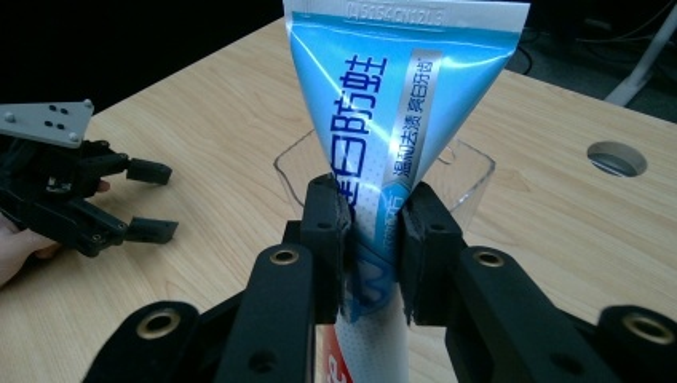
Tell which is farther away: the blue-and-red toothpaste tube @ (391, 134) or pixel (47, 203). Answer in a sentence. Between the blue-and-red toothpaste tube @ (391, 134) and pixel (47, 203), the greater distance from the camera belongs to pixel (47, 203).
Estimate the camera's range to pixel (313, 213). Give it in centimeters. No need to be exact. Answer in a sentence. The depth of pixel (313, 213) is 8 centimeters.
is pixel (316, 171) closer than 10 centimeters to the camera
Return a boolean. false
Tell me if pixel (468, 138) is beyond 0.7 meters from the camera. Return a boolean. false
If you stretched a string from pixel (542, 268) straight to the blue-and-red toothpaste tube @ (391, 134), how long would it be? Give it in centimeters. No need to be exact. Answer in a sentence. Pixel (542, 268) and the blue-and-red toothpaste tube @ (391, 134) are 25 centimeters apart.
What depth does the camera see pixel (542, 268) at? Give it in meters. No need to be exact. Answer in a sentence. The camera is separated from pixel (542, 268) by 0.27 meters.
